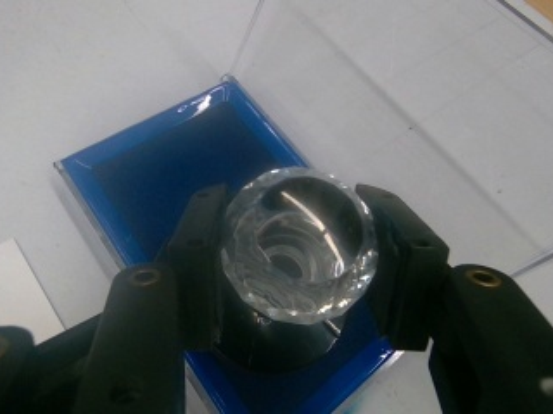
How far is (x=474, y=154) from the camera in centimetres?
20.0

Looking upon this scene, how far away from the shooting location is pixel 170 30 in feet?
0.670

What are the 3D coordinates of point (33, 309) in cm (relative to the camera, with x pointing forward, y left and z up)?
(13.4, 9.0, -3.8)

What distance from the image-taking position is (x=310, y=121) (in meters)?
0.192

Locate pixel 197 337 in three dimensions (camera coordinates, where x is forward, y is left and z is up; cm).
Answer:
(8.1, 1.7, -2.8)

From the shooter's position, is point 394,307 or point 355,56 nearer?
point 394,307

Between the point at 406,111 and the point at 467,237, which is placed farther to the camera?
the point at 406,111

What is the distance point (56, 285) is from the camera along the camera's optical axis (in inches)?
5.47

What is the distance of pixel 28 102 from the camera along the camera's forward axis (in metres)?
0.171

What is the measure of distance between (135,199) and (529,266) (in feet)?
0.578

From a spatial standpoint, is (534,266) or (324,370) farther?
(534,266)

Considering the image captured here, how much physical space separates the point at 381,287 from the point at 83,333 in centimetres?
6.3

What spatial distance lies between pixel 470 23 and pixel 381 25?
0.064m

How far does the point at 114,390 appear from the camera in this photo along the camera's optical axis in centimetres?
4.8

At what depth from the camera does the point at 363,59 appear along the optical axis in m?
0.217

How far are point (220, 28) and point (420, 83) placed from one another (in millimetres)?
118

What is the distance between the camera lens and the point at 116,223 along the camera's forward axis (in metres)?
0.138

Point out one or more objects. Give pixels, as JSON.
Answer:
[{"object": "faceted clear knob", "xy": [298, 247]}]
